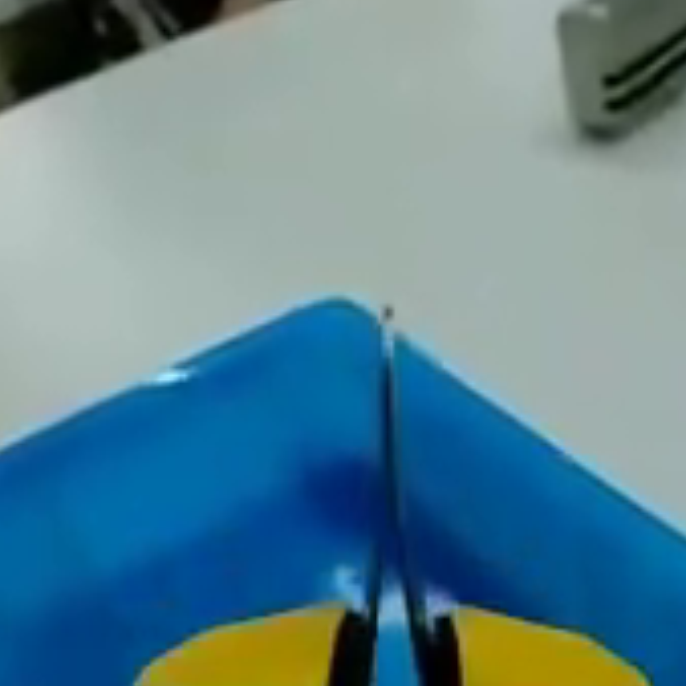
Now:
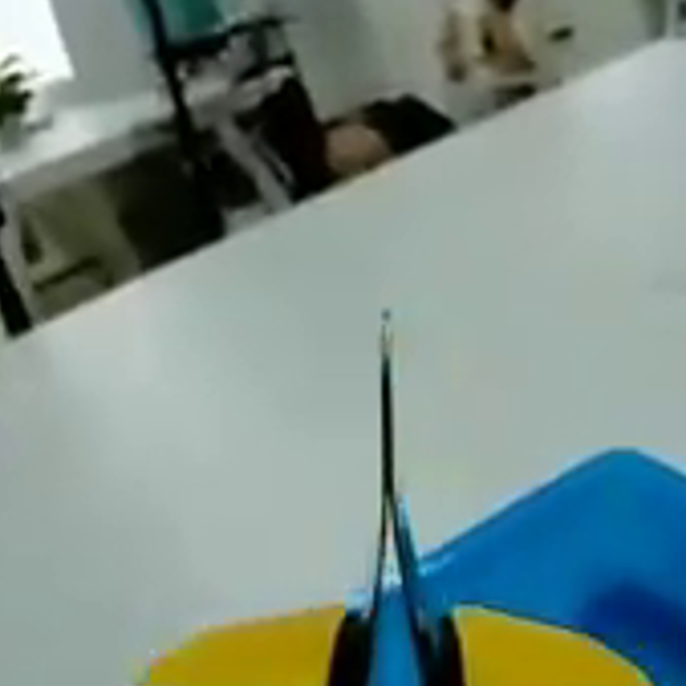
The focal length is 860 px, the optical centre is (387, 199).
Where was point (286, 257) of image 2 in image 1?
[123, 99]
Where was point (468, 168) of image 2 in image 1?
[323, 16]
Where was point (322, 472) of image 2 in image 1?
[88, 317]
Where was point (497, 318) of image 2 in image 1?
[304, 164]
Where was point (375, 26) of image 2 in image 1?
out of view
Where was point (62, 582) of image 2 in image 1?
out of view
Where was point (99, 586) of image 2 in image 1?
out of view
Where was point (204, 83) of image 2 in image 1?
out of view
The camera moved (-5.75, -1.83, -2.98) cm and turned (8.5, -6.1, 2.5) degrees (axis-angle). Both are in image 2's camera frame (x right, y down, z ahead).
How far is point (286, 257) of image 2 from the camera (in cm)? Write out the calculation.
Match in image 1: (123, 99)
Lens distortion: too large to triangulate
Depth by eye: about 71.2 cm
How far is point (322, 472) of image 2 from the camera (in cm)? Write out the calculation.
Match in image 1: (88, 317)
Lens distortion: too large to triangulate
Depth by eye: about 38.2 cm
